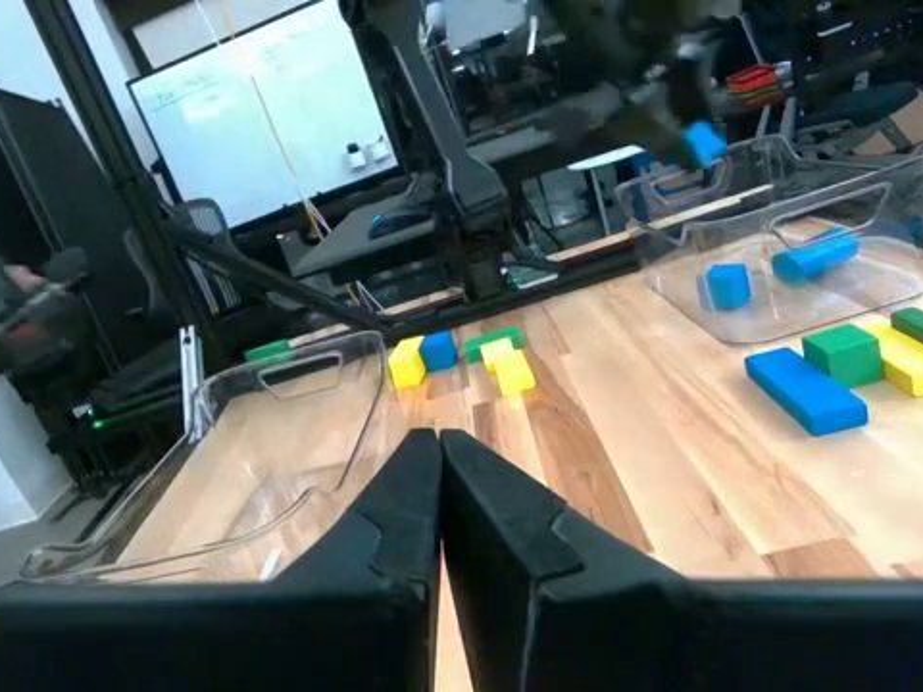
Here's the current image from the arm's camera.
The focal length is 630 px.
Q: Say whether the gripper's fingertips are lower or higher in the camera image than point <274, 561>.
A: The gripper's fingertips are higher in the camera image.
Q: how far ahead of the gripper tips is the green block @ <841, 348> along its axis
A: The green block @ <841, 348> is 0.265 m ahead.
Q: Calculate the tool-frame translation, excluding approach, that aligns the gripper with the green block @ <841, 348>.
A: Move the gripper 0.271 m right and 0.081 m down.
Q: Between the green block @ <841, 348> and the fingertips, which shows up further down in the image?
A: In the image, the fingertips appear further down.
